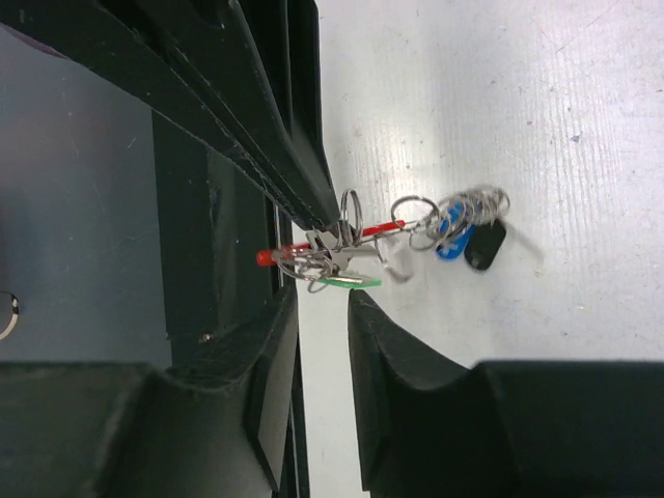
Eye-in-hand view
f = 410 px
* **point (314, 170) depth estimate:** 133 millimetres
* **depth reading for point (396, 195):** 323 millimetres
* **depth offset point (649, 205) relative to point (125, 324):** -195 millimetres
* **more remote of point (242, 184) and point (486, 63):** point (242, 184)
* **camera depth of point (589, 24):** 267 millimetres
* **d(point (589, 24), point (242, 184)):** 292 millimetres
